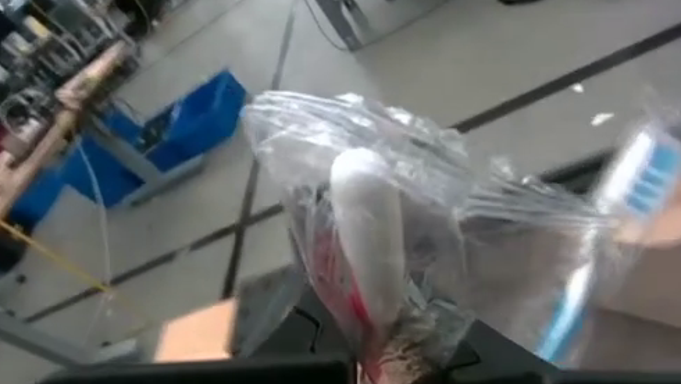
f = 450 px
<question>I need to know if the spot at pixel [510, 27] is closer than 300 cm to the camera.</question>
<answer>Yes</answer>
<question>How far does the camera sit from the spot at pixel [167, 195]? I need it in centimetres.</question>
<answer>273.1 cm</answer>
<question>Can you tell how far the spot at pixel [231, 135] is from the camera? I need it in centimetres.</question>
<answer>278.2 cm</answer>
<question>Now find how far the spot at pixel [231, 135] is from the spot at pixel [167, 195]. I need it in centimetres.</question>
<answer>53.6 cm</answer>
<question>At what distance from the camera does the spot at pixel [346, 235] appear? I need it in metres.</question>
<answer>0.076 m</answer>
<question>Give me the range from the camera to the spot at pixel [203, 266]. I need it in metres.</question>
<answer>2.029 m</answer>
